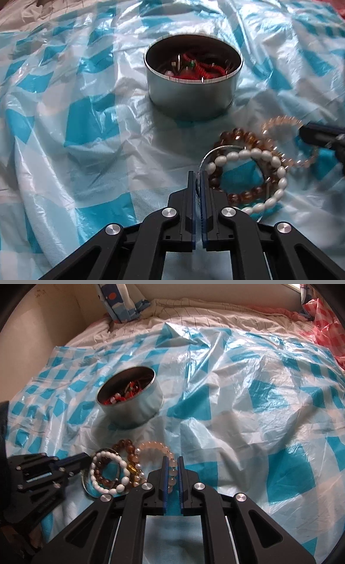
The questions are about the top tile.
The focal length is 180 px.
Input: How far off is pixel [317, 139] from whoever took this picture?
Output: 11.8 centimeters
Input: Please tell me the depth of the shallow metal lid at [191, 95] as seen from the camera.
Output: 14.9 centimeters
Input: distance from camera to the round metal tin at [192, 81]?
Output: 13.8 centimeters
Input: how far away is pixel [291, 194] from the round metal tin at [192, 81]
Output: 12.9 centimeters
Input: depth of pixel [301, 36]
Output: 22.1 centimeters
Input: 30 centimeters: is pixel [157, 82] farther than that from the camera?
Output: nope
